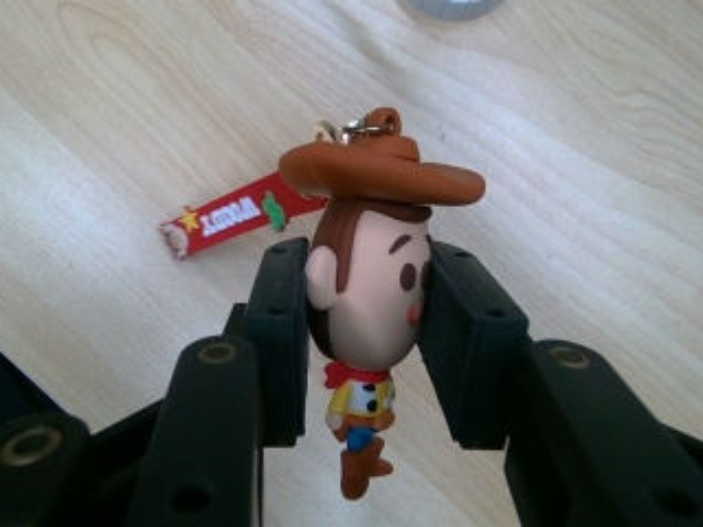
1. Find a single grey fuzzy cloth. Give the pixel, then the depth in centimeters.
Not in this picture.
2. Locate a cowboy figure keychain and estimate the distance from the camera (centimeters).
(367, 319), 8.5 centimetres
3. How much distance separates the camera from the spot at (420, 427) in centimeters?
22.5
